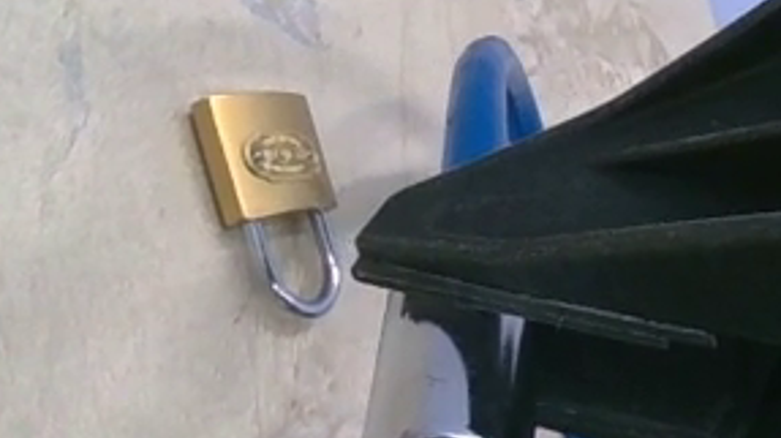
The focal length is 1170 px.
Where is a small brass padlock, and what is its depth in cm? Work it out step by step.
Pixel: (259, 137)
Edge pixels: (245, 92), (305, 316)
Size in the image = √((305 - 245)² + (316 - 92)²) = 232 px
Physical size ≈ 5.7 cm
Distance = focal length · physical size / size in the image = 1170 · 5.7 / 232 = 28.7 cm
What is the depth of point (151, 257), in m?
0.267
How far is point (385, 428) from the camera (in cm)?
16.1
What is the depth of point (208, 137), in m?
0.282
